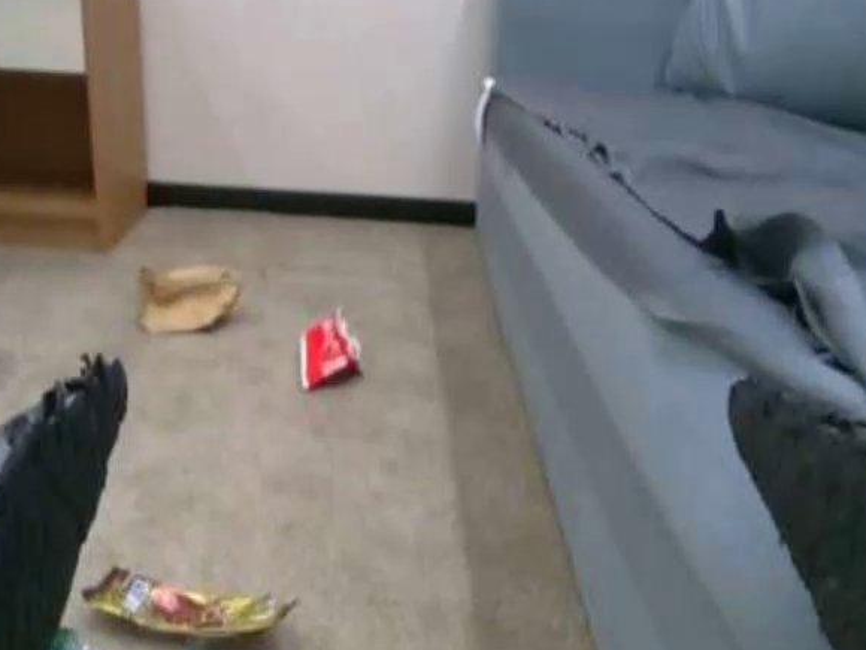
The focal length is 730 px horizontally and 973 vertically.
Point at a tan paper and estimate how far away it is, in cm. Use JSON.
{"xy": [181, 301], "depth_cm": 125.5}
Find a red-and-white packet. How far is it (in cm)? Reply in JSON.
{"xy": [330, 353], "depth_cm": 113.3}
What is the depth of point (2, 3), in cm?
138.0
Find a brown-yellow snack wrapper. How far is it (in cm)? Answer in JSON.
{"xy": [147, 602], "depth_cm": 70.2}
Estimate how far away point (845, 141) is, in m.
0.96
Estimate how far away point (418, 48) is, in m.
1.71
